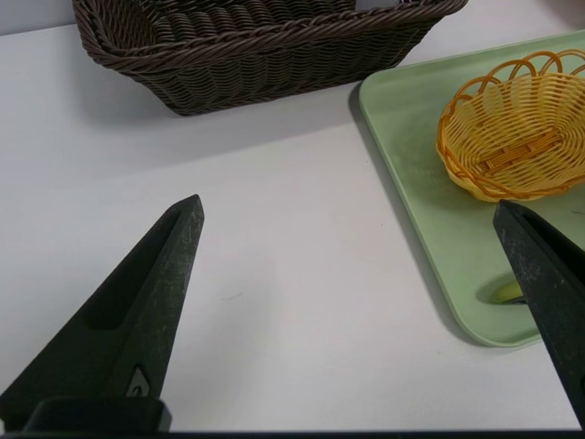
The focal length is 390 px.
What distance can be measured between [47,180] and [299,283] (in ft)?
0.768

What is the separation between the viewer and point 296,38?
0.913ft

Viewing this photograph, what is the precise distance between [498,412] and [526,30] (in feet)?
1.296

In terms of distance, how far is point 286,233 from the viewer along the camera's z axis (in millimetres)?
316

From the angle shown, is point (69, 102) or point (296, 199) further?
point (69, 102)

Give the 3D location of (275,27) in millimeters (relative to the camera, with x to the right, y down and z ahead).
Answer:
(-11, -135, 277)

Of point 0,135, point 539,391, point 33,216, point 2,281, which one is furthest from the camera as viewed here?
point 0,135

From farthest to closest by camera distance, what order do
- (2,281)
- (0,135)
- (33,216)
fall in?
1. (0,135)
2. (33,216)
3. (2,281)

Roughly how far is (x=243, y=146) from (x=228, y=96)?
4.6 centimetres

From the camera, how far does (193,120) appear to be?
0.371 m

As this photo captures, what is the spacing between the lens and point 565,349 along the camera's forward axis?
8.3cm

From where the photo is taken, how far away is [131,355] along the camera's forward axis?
0.244 ft

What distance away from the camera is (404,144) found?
0.347 meters

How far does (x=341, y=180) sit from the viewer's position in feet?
1.103

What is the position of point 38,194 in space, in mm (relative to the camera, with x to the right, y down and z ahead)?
(-212, -21, 340)

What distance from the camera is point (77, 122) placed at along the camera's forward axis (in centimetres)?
37.3

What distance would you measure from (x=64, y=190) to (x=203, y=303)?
6.31 inches

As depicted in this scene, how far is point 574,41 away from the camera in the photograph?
401 millimetres

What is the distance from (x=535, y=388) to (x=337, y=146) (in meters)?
0.241

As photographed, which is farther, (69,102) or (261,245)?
(69,102)

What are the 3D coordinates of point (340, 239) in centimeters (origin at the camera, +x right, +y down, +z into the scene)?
(3.9, 1.6, 31.2)

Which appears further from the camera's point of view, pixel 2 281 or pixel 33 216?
pixel 33 216

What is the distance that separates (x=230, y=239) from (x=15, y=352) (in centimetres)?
16.6
